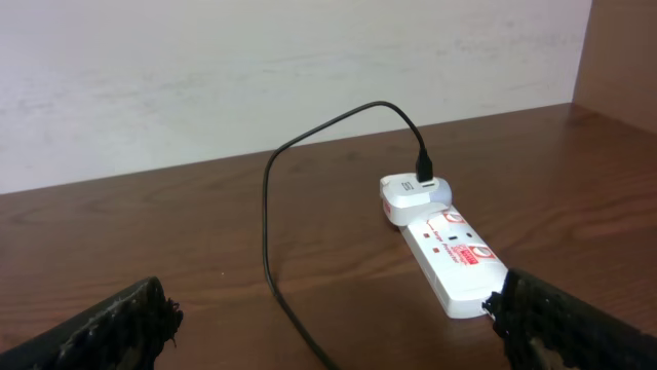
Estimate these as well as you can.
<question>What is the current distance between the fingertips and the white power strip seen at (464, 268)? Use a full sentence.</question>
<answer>The white power strip seen at (464, 268) is located 9.1in from the end effector's fingertips.</answer>
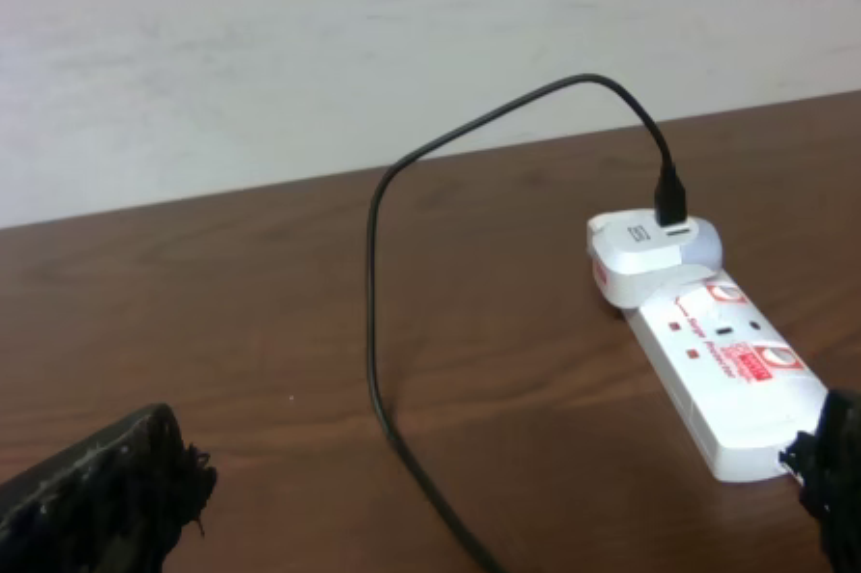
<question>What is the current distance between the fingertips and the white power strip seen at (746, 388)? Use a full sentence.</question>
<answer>The white power strip seen at (746, 388) is located 9.1in from the end effector's fingertips.</answer>
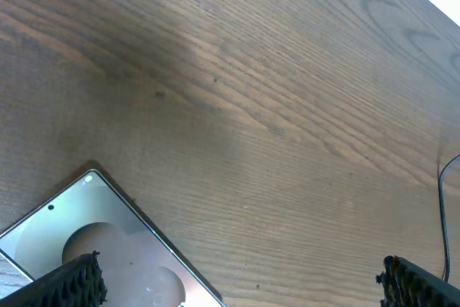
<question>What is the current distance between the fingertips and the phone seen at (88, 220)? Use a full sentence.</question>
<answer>The phone seen at (88, 220) is located 6.7in from the end effector's fingertips.</answer>
